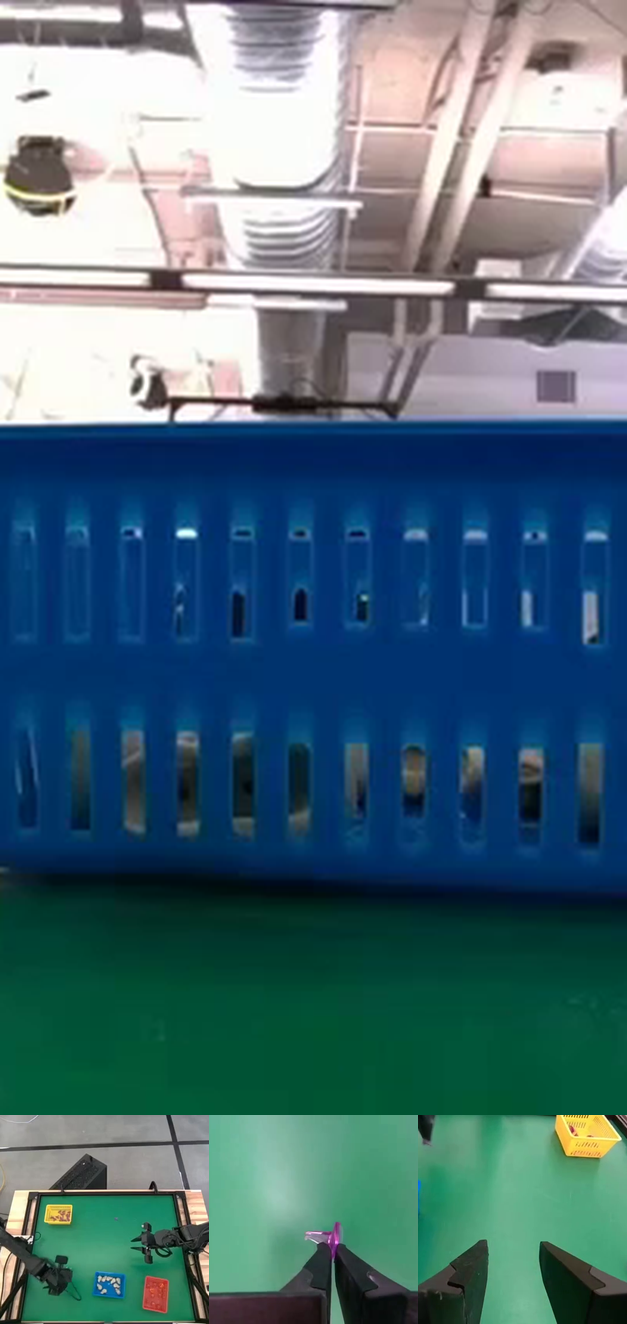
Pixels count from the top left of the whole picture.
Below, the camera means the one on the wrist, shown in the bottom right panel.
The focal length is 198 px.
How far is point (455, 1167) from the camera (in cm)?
40.2
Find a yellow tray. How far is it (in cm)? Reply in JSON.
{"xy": [585, 1130], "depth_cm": 53.1}
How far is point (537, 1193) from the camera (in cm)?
37.6
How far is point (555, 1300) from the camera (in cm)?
8.2
